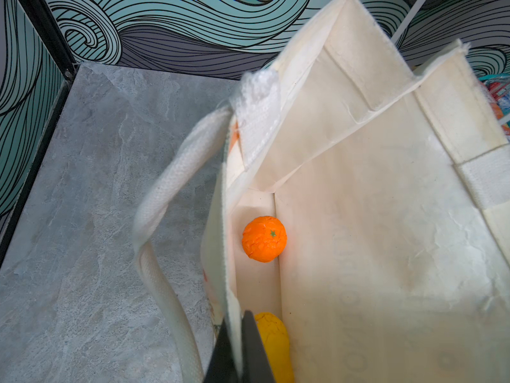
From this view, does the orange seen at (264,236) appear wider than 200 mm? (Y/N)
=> N.
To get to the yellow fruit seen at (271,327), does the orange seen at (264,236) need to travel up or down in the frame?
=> Down.
